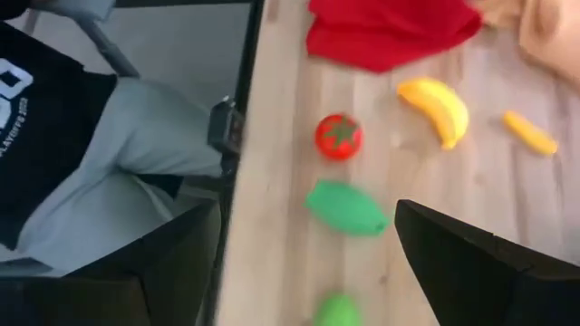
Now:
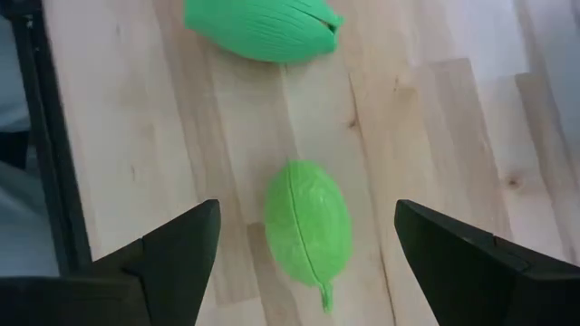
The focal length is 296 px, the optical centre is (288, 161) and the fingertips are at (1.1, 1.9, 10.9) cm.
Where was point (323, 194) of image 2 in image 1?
[348, 323]
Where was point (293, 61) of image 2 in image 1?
[354, 234]
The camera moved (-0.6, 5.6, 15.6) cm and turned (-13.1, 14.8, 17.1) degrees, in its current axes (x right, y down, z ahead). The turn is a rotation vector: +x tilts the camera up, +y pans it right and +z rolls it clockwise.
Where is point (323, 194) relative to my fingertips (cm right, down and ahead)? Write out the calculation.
Same point in image 1: (348, 323)
Lens distortion: small, but the parallax is too slight for a reliable depth
Estimated depth ≈ 15.7 cm
Right of the camera = (x - centre x) × depth / focal length = (323 - 288) × 15.7 / 296 = 1.9 cm
Down from the camera = (y - centre y) × depth / focal length = (194 - 161) × 15.7 / 296 = 1.8 cm
From the fingertips = (right, down, depth) - fingertips = (1.9, 1.8, 15.7) - (1.1, 1.9, 10.9) = (0.8, -0.1, 4.8) cm
If I closed now, would that point be between the fingertips? no
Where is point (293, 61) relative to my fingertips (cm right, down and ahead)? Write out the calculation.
Same point in image 1: (354, 234)
Lens distortion: small
Without the rotation = (354, 234) rotated by (13.1, -14.8, -17.1) degrees = (284, 154)
Disparity in y = 154 - 61 = 93 px
Pixels from centre = 154 - 161 = -7 px
Depth = (focal length × move down - pixels from centre × move ahead) / disparity = (296 × 5.6 - (-7) × 15.6) / 93 = (1657.6 - (-109.2)) / 93 = 1766.8 / 93 = 19.0 cm
Right of the camera = (x - centre x) × depth / focal length = (293 - 288) × 19.0 / 296 = 0.3 cm
Down from the camera = (y - centre y) × depth / focal length = (61 - 161) × 19.0 / 296 = -6.4 cm
From the fingertips = (right, down, depth) - fingertips = (0.3, -6.4, 19.0) - (1.1, 1.9, 10.9) = (-0.8, -8.3, 8.1) cm
If I closed now, would that point be between the fingertips? no
